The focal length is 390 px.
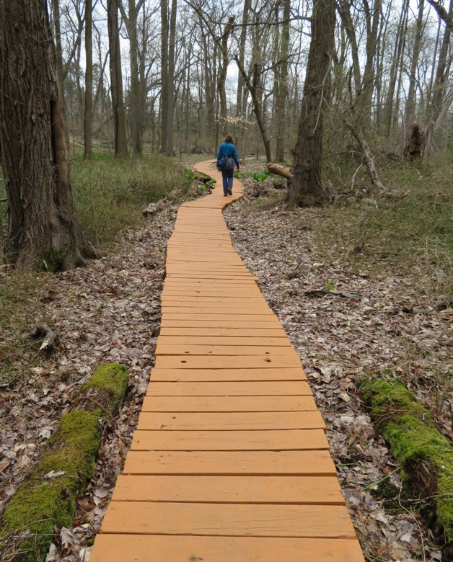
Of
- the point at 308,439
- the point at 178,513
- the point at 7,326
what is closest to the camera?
the point at 178,513

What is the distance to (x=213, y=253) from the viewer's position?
24.1 ft

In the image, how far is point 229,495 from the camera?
224 cm

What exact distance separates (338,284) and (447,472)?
3.76m

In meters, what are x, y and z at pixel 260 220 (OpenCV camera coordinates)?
(0.89, -1.56, 10.16)

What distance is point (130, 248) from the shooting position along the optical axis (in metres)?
7.88

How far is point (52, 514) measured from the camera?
2172 millimetres

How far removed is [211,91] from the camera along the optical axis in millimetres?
34844

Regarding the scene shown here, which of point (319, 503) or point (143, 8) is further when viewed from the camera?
point (143, 8)

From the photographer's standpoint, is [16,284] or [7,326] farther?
[16,284]

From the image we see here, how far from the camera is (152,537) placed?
1997 mm

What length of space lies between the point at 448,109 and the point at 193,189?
25.9 ft

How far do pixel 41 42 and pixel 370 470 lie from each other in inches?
243

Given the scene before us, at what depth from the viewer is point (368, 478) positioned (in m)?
2.64

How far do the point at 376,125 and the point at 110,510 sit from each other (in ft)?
39.6

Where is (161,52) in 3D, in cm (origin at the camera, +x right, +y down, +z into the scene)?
(-386, -1366, 2350)

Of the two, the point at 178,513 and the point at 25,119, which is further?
the point at 25,119

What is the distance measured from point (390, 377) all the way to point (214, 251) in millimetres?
4521

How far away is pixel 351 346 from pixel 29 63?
213 inches

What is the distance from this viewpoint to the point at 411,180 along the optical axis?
898 cm

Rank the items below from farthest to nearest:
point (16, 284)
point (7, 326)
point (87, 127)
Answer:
point (87, 127), point (16, 284), point (7, 326)

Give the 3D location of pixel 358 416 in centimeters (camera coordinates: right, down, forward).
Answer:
(109, 112, 325)

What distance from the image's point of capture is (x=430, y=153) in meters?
10.6
